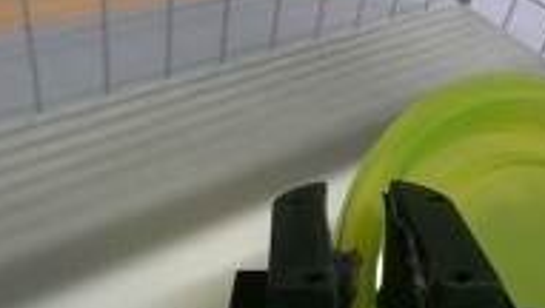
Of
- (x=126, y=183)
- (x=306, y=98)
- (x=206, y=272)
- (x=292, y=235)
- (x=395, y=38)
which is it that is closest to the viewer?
(x=292, y=235)

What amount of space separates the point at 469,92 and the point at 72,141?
0.14m

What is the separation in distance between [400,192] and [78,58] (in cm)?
18.9

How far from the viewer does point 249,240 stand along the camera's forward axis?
0.19 meters

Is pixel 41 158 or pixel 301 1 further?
pixel 301 1

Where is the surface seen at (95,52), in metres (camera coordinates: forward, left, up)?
(0.262, 0.072, 0.041)

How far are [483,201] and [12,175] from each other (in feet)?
0.47

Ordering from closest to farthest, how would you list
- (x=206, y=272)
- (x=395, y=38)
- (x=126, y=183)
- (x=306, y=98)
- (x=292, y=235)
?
1. (x=292, y=235)
2. (x=206, y=272)
3. (x=126, y=183)
4. (x=306, y=98)
5. (x=395, y=38)

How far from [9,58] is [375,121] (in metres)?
0.15

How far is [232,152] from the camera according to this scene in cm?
22.4

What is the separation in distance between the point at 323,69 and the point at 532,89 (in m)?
0.13

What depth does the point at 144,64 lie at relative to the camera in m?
0.26

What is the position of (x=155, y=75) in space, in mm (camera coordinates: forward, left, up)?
(253, 46, 31)

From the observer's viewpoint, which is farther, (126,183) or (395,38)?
(395,38)

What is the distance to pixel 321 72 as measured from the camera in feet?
0.89

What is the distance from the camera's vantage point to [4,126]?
0.22m

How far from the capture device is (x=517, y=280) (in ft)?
0.45

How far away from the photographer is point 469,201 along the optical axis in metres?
0.14

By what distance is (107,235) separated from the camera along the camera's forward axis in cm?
18.8

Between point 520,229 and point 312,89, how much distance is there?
13.2cm

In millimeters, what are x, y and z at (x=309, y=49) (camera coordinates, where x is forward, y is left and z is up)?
(284, -17, 46)

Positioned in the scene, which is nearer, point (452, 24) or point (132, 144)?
point (132, 144)

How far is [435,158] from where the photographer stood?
0.14m
